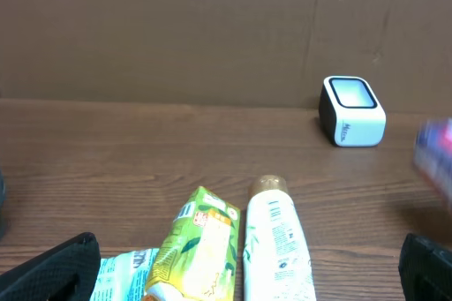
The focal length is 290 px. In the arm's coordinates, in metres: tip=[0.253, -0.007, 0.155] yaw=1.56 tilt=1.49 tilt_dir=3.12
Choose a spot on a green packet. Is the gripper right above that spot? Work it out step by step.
Green packet: at (192, 279)
Going straight down, the gripper lands: below the image
Gap right in the image: about -0.031 m
Gap up in the image: about 0.075 m
Image right, in the arm's axes = (cos(yaw), sin(yaw)) = (cos(1.56), sin(1.56)) = (0.011, 1.000)
Image up, in the arm's axes = (-sin(yaw), cos(yaw)) = (-1.000, 0.011)
Move = gap right * image right + gap up * image up = -0.031 * (0.011, 1.000) + 0.075 * (-1.000, 0.011) = (-0.075, -0.030) m
Target = tip + move = (0.253, -0.007) + (-0.075, -0.030) = (0.178, -0.037) m
Distance to move = sqrt((-0.075)^2 + (-0.030)^2) = 0.081 m
Lined up (within 0.02 m)? 0.081 >= 0.02, so no
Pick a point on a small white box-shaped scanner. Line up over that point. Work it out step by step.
Small white box-shaped scanner: at (350, 110)
Going straight down, the gripper lands: below the image
Gap right in the image: about 0.186 m
Gap up in the image: about 0.381 m
Image right, in the arm's axes = (cos(yaw), sin(yaw)) = (cos(1.56), sin(1.56)) = (0.011, 1.000)
Image up, in the arm's axes = (-sin(yaw), cos(yaw)) = (-1.000, 0.011)
Move = gap right * image right + gap up * image up = 0.186 * (0.011, 1.000) + 0.381 * (-1.000, 0.011) = (-0.379, 0.190) m
Target = tip + move = (0.253, -0.007) + (-0.379, 0.190) = (-0.126, 0.183) m
Distance to move = sqrt((-0.379)^2 + 0.190^2) = 0.424 m
Lined up before the move (within 0.02 m)? 0.424 >= 0.02, so no
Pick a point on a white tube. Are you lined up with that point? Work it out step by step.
White tube: at (277, 271)
Going straight down, the gripper lands: below the image
Gap right in the image: about 0.038 m
Gap up in the image: about 0.087 m
Image right, in the arm's axes = (cos(yaw), sin(yaw)) = (cos(1.56), sin(1.56)) = (0.011, 1.000)
Image up, in the arm's axes = (-sin(yaw), cos(yaw)) = (-1.000, 0.011)
Move = gap right * image right + gap up * image up = 0.038 * (0.011, 1.000) + 0.087 * (-1.000, 0.011) = (-0.087, 0.039) m
Target = tip + move = (0.253, -0.007) + (-0.087, 0.039) = (0.166, 0.032) m
Distance to move = sqrt((-0.087)^2 + 0.039^2) = 0.095 m
Lined up (within 0.02 m)? 0.095 >= 0.02, so no
